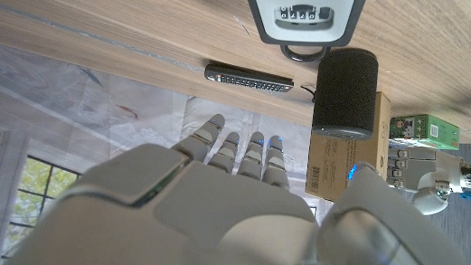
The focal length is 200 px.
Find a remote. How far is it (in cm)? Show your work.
Position in the image: (222, 72)
Endpoints: (205, 70), (293, 85)
Size in the image = sqrt((293 - 205)^2 + (85 - 70)^2) = 89 px
Real size: about 16.5 cm
Distance from the camera = focal length * real size / size in the image = 200 * 16.5 / 89 = 37.1 cm
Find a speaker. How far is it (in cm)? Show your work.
Position in the image: (343, 120)
Endpoints: (317, 90), (375, 95)
Size in the image = sqrt((375 - 317)^2 + (95 - 90)^2) = 58 px
Real size: about 7.3 cm
Distance from the camera = focal length * real size / size in the image = 200 * 7.3 / 58 = 25.2 cm
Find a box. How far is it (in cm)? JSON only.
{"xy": [336, 153], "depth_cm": 41.5}
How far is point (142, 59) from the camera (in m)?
0.417
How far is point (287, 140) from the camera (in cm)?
81.2
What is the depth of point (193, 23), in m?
0.264
